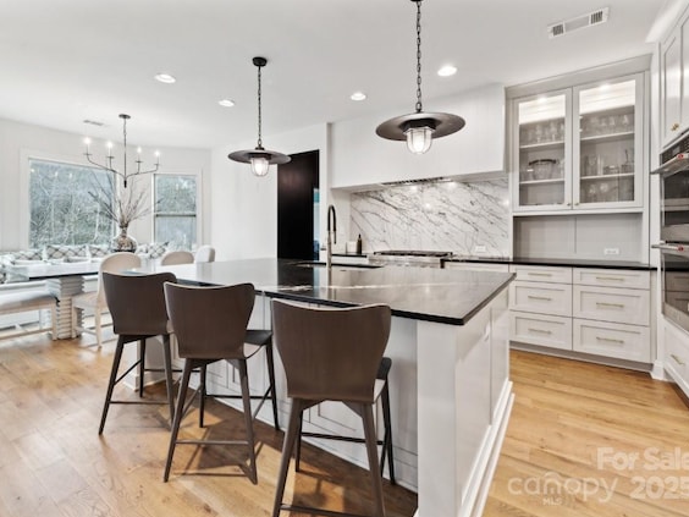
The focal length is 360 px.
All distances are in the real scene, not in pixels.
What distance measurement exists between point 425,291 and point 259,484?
1190 mm

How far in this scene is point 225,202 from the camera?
637 centimetres

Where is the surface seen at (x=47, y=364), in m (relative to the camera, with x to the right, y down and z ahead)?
(-2.69, 0.96, 3.16)

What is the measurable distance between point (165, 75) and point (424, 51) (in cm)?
241

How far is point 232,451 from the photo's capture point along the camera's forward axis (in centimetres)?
190

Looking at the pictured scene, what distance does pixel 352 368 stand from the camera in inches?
49.4

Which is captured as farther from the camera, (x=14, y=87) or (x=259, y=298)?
(x=14, y=87)

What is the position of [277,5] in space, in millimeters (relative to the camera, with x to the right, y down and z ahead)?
(-449, -1693, 2402)

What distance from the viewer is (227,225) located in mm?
6348

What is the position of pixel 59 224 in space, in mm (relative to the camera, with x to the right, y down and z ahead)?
(-4324, -517, 5312)

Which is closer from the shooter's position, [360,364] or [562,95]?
[360,364]

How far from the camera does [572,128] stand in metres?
3.53

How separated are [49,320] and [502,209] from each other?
18.9 feet

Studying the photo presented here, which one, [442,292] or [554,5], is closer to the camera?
[442,292]

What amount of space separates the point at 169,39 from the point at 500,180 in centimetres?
351

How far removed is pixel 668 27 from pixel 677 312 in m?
2.07

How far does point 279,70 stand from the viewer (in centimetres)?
335

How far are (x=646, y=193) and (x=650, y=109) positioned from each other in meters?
0.72

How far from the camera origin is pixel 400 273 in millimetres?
2491

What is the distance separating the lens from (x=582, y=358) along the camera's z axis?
3359mm

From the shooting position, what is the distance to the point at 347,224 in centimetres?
528

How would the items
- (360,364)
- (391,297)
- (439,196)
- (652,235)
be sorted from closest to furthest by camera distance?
1. (360,364)
2. (391,297)
3. (652,235)
4. (439,196)

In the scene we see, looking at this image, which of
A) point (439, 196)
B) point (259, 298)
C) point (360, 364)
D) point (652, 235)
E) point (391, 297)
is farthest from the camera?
point (439, 196)
